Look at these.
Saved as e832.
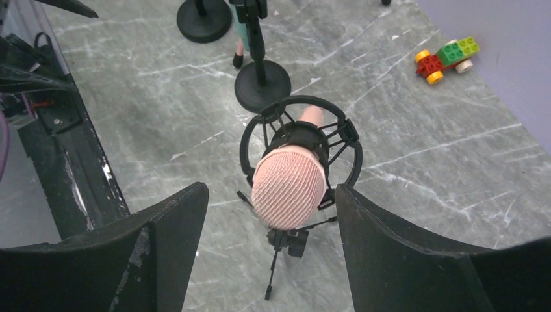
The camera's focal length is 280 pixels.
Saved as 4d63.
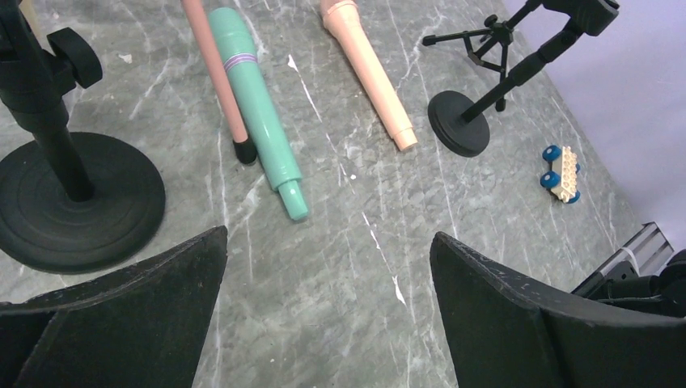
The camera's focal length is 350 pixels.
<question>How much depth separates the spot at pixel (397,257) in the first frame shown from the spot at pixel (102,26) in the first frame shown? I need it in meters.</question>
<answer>0.529</answer>
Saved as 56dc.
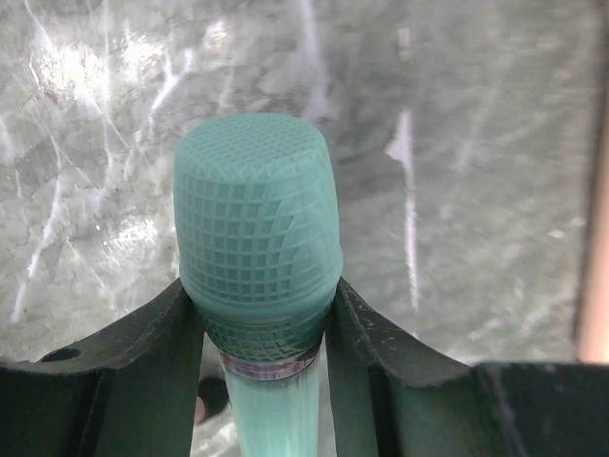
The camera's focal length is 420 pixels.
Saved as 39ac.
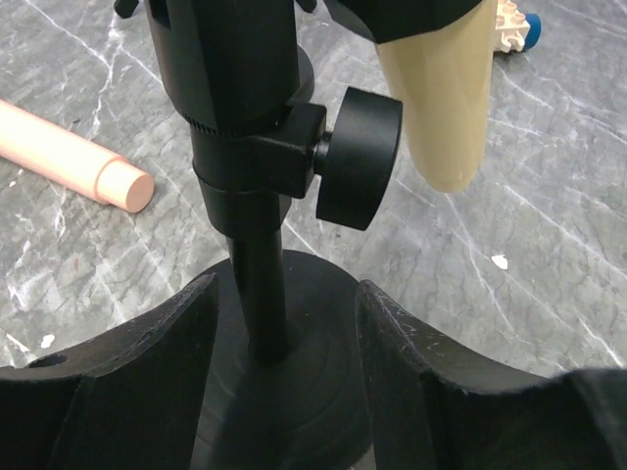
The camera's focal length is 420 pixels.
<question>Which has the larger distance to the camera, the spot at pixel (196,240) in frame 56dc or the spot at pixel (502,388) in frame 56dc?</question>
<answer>spot at pixel (196,240) in frame 56dc</answer>
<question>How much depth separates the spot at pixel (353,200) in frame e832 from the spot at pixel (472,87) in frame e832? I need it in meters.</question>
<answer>0.430</answer>
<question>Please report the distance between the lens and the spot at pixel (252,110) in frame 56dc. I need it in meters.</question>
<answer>0.162</answer>
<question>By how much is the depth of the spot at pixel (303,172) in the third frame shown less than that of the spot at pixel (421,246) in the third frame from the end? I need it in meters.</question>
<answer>0.321</answer>
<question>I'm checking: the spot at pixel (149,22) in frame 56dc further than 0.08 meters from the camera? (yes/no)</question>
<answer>Yes</answer>
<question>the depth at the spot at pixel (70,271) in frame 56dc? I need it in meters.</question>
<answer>0.186</answer>
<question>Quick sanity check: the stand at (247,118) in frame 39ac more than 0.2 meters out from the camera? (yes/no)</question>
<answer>No</answer>
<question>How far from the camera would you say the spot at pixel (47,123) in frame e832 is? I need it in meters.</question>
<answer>0.533</answer>
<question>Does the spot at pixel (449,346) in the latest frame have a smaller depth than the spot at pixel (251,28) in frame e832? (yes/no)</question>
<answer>Yes</answer>
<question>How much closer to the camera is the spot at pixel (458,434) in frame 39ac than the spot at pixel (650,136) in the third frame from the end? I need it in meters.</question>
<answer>0.610</answer>
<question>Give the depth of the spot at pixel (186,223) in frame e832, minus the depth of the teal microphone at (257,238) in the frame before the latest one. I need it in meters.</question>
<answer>0.025</answer>
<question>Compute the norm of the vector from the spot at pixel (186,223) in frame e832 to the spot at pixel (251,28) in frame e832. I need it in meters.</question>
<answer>0.331</answer>
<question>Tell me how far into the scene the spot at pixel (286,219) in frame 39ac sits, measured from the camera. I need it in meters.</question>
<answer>0.254</answer>
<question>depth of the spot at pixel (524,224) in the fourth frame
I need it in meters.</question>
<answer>0.254</answer>
